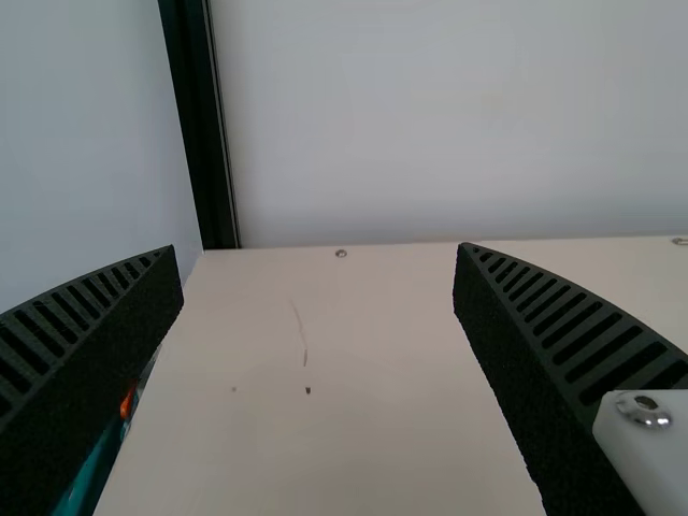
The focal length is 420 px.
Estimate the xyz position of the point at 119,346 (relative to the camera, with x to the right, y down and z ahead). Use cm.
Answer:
(-5.3, 2.2, 9.8)

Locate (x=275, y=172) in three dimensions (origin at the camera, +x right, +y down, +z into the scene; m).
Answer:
(-0.084, -0.097, 0.517)

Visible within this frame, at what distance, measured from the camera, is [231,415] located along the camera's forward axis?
312mm

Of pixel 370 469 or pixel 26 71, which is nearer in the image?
pixel 370 469

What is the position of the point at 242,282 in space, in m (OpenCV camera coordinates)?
(-0.111, 0.034, 0.458)

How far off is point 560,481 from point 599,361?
0.074 feet

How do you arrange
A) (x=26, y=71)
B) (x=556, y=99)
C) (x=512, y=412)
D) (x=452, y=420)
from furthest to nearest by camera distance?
(x=556, y=99) → (x=26, y=71) → (x=452, y=420) → (x=512, y=412)

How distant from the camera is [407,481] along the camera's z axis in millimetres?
272

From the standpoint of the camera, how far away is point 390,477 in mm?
273

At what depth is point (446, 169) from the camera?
21.16 inches

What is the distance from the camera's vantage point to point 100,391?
0.296 feet

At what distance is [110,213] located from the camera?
522 millimetres

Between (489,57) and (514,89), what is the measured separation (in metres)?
0.051

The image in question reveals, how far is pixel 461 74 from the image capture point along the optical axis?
476 mm

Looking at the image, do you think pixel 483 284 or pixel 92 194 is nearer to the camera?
pixel 483 284

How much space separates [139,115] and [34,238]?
0.730 ft

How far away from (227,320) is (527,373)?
0.353 metres

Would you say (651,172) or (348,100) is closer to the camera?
(348,100)

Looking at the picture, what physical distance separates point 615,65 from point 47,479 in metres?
0.613

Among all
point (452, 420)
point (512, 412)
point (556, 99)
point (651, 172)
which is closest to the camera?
point (512, 412)

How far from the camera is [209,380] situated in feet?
1.116

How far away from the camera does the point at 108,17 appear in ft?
1.359

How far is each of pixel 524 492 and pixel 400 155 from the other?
377 millimetres
